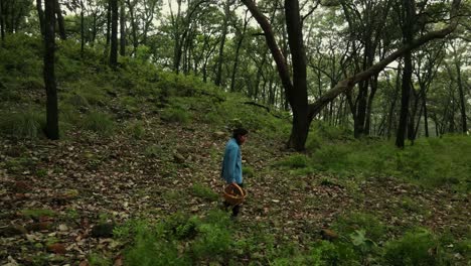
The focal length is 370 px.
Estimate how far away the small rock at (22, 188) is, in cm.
662.5
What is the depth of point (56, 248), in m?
4.953
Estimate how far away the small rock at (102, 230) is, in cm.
553.9
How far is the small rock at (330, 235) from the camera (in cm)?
637.5
